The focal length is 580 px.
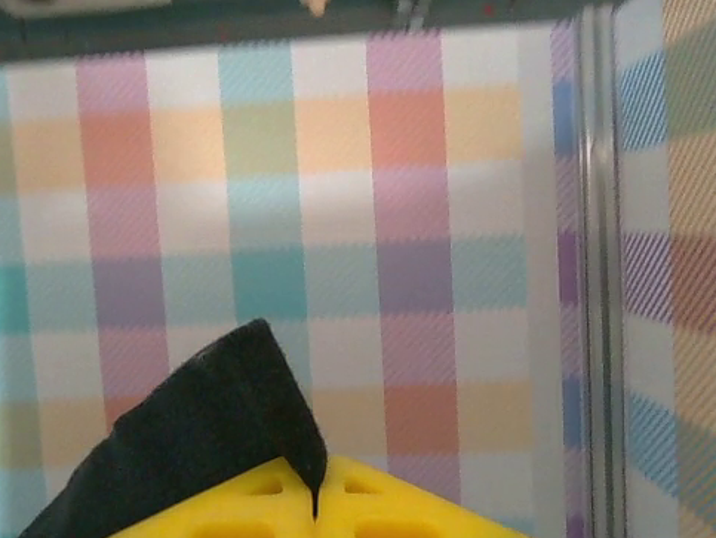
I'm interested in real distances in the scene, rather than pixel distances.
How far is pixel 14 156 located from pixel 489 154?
57.7 centimetres

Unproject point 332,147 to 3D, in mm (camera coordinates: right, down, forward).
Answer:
(-31, -144, 692)

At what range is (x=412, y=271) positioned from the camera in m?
0.707

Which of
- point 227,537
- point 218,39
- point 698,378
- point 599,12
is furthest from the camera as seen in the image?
point 218,39

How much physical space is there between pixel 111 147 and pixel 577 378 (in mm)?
628

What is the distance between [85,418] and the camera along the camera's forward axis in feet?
2.313

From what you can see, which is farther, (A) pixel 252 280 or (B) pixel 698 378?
(A) pixel 252 280

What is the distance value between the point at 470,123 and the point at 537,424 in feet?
1.215

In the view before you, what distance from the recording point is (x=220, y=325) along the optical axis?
2.306 feet

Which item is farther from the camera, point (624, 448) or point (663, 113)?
point (624, 448)

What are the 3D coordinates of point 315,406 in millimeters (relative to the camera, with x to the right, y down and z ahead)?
(-54, 169, 714)

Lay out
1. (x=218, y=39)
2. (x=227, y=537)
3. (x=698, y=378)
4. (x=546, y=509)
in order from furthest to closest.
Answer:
(x=218, y=39) > (x=546, y=509) > (x=698, y=378) > (x=227, y=537)

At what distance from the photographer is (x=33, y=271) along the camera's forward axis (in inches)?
27.15

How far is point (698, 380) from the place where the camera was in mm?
553

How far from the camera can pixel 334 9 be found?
3099 millimetres

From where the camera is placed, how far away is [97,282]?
0.694 meters

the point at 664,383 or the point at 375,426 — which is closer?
the point at 664,383

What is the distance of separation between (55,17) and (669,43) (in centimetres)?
325.4

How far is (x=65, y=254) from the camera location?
0.690 metres

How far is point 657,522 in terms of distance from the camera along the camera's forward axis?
636mm

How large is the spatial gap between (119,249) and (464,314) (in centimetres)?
42.8

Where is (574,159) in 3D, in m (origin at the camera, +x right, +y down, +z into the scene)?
(0.250, -0.128, 0.700)

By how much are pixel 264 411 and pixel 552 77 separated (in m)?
0.697
